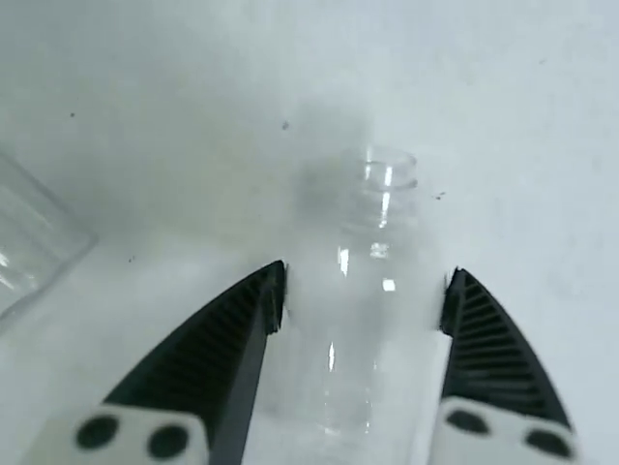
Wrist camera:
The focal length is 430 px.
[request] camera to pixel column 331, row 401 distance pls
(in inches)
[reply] 6.8
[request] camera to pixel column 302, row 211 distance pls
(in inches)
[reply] 5.9
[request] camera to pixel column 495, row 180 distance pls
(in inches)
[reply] 5.8
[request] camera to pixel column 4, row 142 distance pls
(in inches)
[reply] 5.4
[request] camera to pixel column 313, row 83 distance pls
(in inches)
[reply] 5.4
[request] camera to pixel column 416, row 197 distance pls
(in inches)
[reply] 5.9
